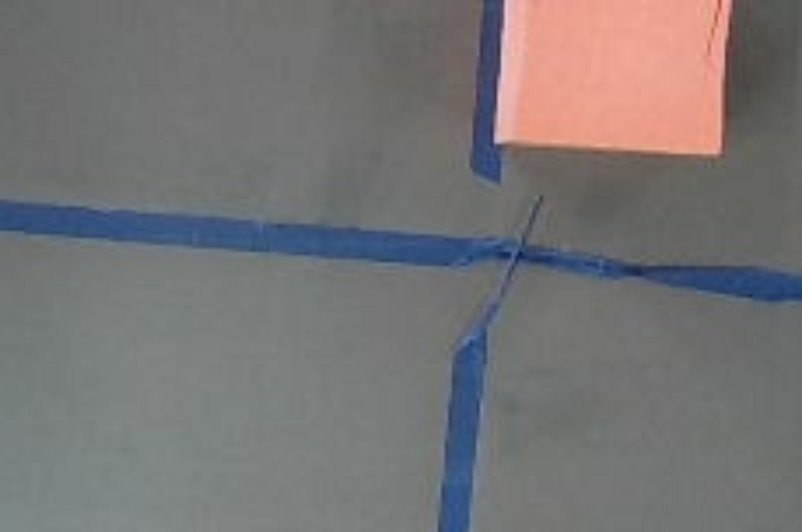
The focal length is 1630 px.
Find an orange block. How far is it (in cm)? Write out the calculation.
Location: (614, 5)
Endpoints: (505, 27), (726, 41)
Apparent size = √((726 - 505)² + (41 - 27)²) = 221 px
True size ≈ 6.0 cm
Depth = focal length · true size / apparent size = 1630 · 6.0 / 221 = 44.3 cm
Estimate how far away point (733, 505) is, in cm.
52.0
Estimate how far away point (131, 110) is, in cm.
50.0
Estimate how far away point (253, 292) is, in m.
0.509
